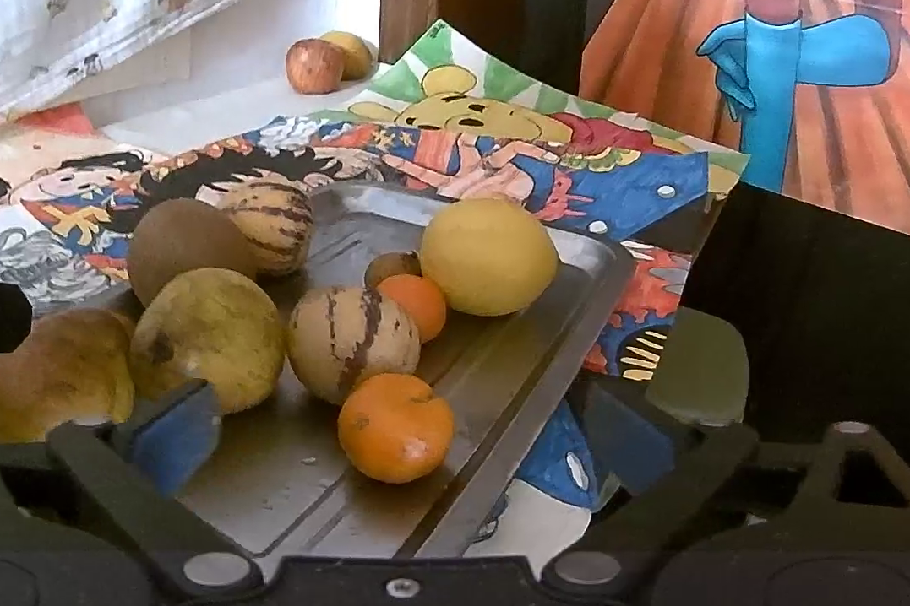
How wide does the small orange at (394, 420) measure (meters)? 0.037 meters
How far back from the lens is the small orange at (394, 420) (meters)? 0.192 meters
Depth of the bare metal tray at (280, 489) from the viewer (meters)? 0.196 meters
